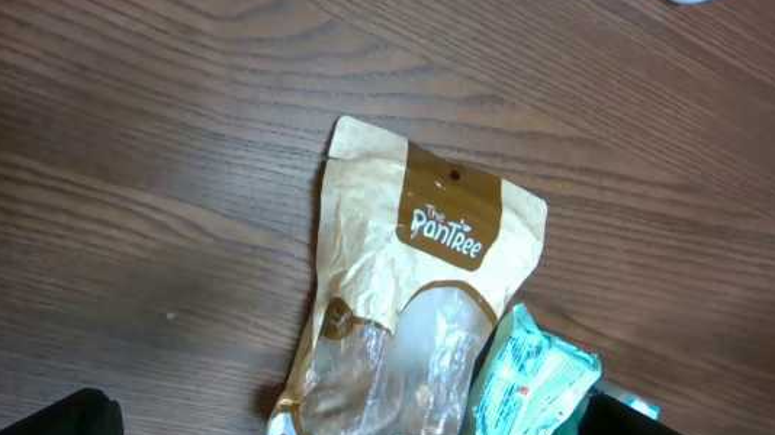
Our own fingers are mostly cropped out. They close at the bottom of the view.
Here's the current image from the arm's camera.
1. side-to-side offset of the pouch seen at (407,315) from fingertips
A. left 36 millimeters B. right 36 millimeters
B.
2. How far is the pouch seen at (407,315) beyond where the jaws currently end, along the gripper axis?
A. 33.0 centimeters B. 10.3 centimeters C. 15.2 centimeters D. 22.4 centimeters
C.
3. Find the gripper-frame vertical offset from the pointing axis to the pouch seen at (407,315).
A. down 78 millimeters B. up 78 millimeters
A.
